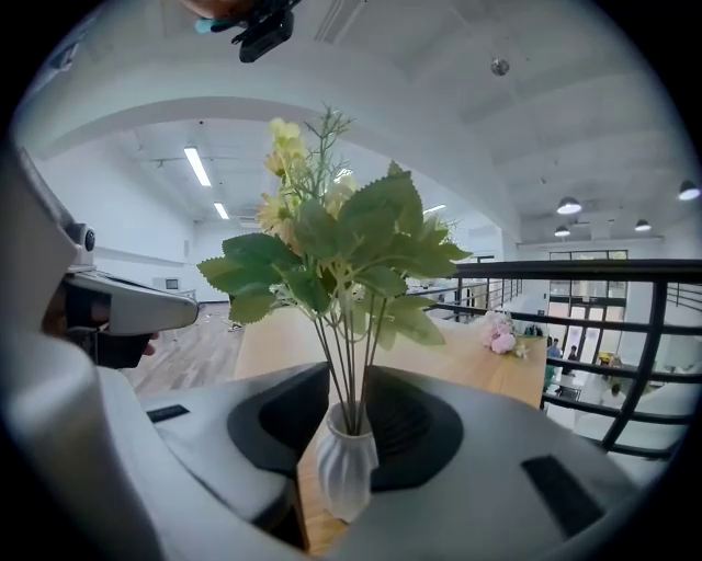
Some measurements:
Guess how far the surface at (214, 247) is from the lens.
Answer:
Roughly 449.1cm from the viewpoint.
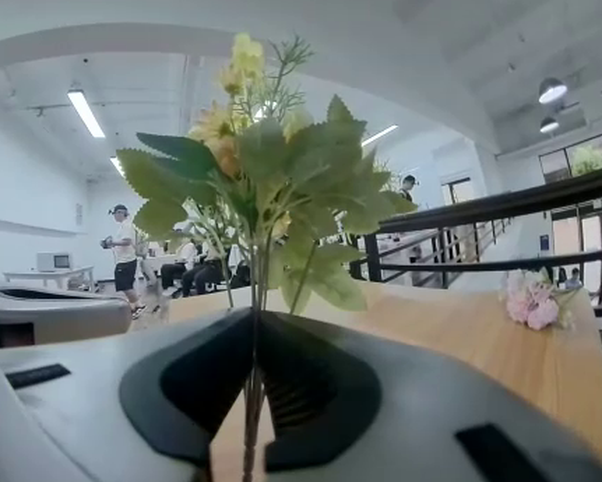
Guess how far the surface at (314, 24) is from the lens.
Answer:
Roughly 103.4cm from the viewpoint.
